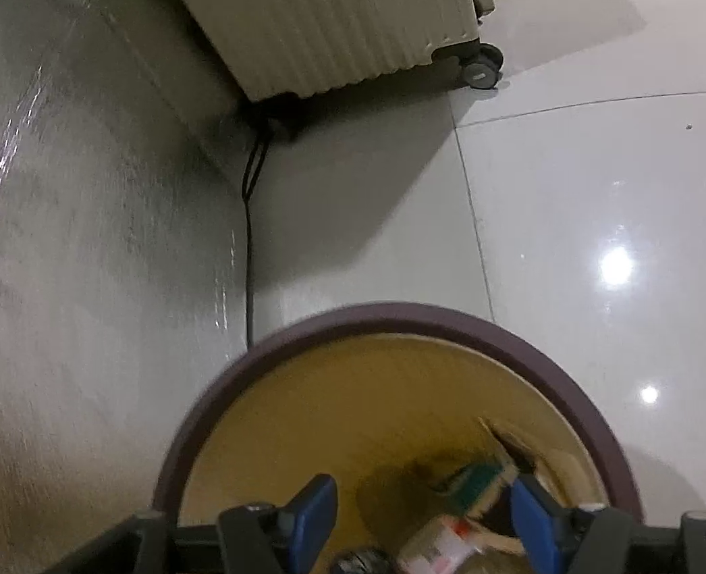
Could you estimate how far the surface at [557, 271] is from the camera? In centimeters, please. Roughly 49.8 centimeters from the viewpoint.
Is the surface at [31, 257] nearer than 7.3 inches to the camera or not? No
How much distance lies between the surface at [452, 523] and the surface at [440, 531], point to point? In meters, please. They're about 0.010 meters apart.
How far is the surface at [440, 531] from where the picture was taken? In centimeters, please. It's roughly 31.1 centimeters from the lens.
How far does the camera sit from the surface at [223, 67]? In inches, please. The camera is 26.3 inches from the surface at [223, 67].
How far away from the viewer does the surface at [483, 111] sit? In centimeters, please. The camera is 64.6 centimeters from the surface at [483, 111].
